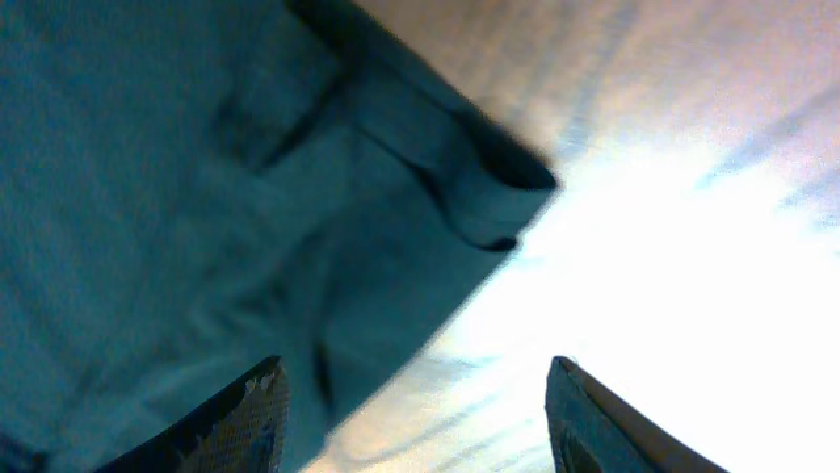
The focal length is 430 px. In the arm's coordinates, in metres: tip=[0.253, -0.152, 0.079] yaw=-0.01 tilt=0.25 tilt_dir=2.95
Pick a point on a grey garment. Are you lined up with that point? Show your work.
Grey garment: pixel (269, 199)
Where the gripper would land: (470, 237)
Offset right in the image ≈ -0.094 m
Offset up in the image ≈ 0.008 m
Image right, in the arm's axes = (cos(yaw), sin(yaw)) = (cos(-0.01), sin(-0.01)) = (1.000, -0.010)
Image up, in the arm's axes = (-sin(yaw), cos(yaw)) = (0.010, 1.000)
Move = offset right × image right + offset up × image up = -0.094 × (1.000, -0.010) + 0.008 × (0.010, 1.000) = (-0.094, 0.009) m
Target = tip + move = (0.253, -0.152) + (-0.094, 0.009) = (0.159, -0.143) m
Length of the move = √((-0.094)² + 0.009²) = 0.094 m
Lined up (within 0.02 m)? 0.094 ≥ 0.02, so no
